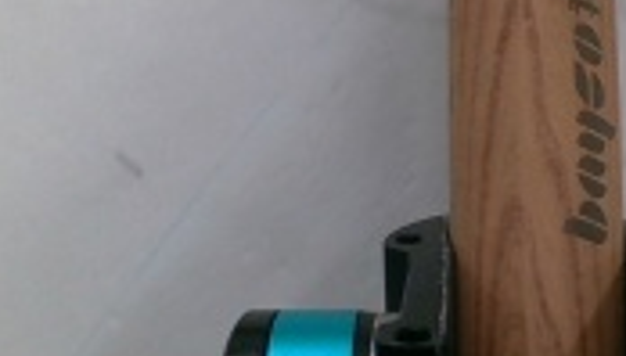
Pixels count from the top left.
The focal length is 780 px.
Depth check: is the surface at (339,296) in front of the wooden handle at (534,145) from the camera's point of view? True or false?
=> false
